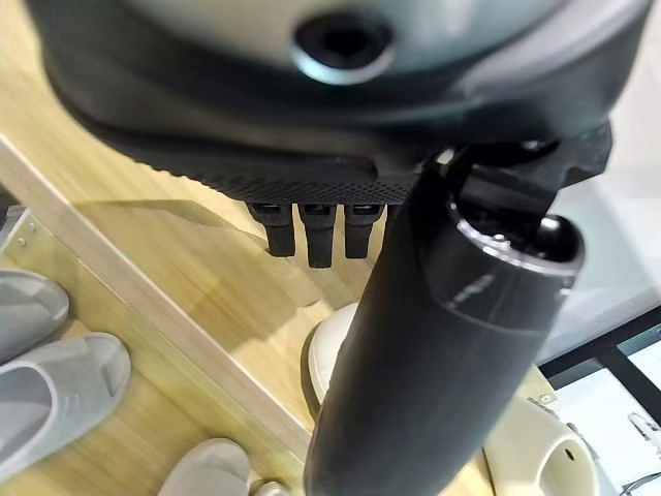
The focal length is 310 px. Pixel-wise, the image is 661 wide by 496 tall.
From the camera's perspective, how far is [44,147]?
103mm

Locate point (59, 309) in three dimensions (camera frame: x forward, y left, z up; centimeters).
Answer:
(33.2, 30.5, -5.2)

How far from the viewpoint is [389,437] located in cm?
6.2

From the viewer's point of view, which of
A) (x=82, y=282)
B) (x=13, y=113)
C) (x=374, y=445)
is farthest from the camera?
(x=82, y=282)

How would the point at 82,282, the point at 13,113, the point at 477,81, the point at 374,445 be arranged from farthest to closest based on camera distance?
the point at 82,282 → the point at 13,113 → the point at 374,445 → the point at 477,81

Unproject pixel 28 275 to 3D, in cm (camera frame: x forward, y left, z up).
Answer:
(30.7, 31.5, -1.4)

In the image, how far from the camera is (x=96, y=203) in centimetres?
10.7

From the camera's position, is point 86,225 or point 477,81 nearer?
point 477,81

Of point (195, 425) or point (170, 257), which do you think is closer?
point (170, 257)

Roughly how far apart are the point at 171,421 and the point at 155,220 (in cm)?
34.8

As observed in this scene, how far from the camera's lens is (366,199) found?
0.292ft

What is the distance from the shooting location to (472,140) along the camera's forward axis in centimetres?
5.4

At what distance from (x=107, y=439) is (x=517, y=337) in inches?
16.90

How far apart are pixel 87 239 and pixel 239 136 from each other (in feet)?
0.282

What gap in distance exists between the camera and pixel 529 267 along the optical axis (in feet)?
0.145

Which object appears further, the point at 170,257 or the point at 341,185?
the point at 170,257

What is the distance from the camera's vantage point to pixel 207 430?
38.2cm

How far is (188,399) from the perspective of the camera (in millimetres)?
384

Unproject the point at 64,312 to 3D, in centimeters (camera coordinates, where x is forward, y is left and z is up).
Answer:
(33.5, 30.3, -5.6)

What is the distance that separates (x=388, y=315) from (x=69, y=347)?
363 millimetres

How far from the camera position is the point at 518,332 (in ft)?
0.158

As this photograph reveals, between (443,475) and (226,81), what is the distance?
0.276ft

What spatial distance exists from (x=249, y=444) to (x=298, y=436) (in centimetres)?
32.9
